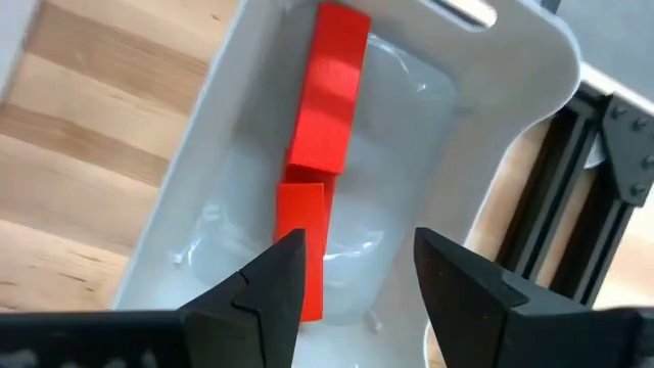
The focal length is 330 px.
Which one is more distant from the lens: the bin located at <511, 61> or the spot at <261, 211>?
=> The spot at <261, 211>.
